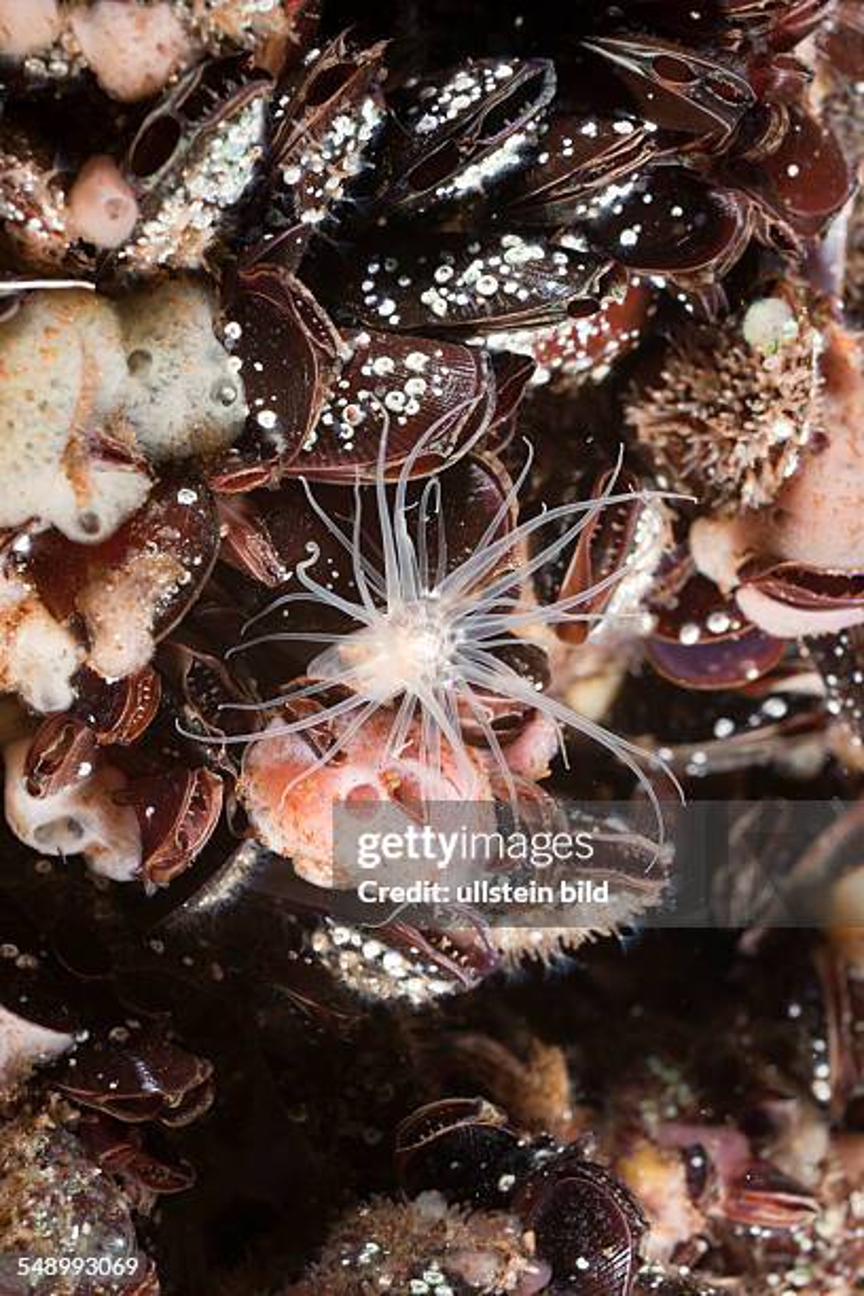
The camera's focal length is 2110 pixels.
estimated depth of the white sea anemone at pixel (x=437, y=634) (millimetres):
255
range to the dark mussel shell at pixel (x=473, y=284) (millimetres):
253
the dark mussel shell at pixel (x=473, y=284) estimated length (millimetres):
31
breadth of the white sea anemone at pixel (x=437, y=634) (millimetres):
59
